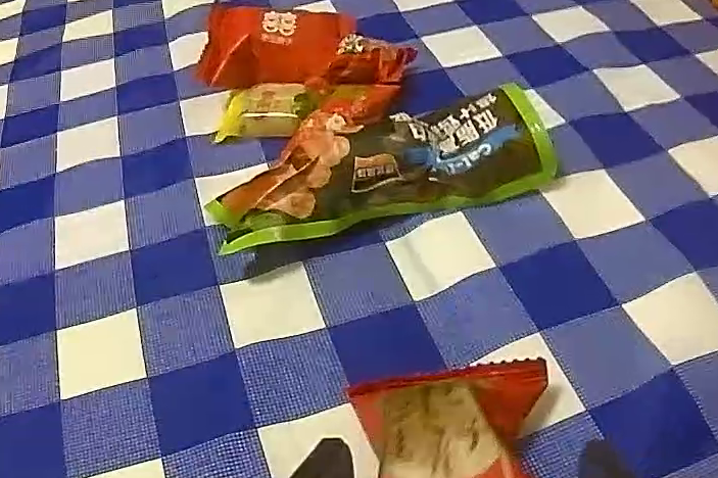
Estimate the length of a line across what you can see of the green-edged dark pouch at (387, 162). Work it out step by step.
Actual span ≈ 10.9 cm
Edge pixels: (217, 197), (547, 131)
Apparent span = √((547 - 217)² + (197 - 131)²) = 337 px
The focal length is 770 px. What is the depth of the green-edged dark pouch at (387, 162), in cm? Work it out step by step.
Depth = focal length · actual span / apparent span = 770 · 10.9 / 337 = 24.9 cm
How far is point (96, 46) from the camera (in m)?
0.336
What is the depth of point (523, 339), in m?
0.215
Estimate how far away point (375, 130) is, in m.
0.239
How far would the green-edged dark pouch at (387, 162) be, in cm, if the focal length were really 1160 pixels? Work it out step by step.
Depth = focal length · actual span / apparent span = 1160 · 10.9 / 337 = 37.5 cm
